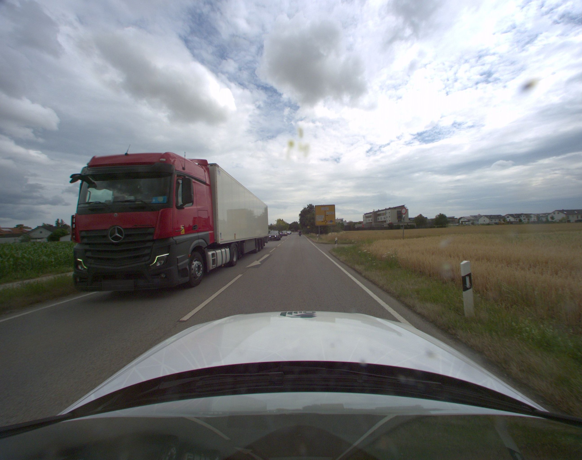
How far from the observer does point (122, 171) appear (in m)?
5.82

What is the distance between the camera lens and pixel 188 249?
5.87m

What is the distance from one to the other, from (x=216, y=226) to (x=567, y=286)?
856 centimetres

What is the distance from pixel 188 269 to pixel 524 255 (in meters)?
8.62

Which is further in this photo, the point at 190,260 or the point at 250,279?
the point at 250,279

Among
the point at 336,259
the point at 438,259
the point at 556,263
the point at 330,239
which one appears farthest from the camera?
the point at 330,239

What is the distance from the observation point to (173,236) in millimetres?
5569

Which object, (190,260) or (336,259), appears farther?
(336,259)

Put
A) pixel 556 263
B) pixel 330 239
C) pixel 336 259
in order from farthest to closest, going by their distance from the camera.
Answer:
pixel 330 239 → pixel 336 259 → pixel 556 263

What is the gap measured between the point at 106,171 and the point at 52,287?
344 centimetres

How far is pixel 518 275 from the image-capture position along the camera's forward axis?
14.0 ft

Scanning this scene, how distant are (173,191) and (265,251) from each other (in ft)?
34.6

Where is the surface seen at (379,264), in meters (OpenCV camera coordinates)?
(3.34, 1.40, 8.57)

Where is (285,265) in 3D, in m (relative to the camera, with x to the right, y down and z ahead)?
(-0.41, 1.57, 9.32)

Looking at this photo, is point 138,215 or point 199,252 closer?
point 138,215

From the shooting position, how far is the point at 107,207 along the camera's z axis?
5722 mm

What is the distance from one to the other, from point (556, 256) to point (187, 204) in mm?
9006

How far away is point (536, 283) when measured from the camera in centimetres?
395

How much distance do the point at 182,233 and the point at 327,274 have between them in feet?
15.0

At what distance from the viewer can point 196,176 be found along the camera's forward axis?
21.8ft

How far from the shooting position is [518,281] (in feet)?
13.6

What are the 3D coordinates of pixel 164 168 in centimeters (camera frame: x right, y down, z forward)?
(-350, -159, 585)

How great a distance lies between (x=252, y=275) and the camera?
743 centimetres
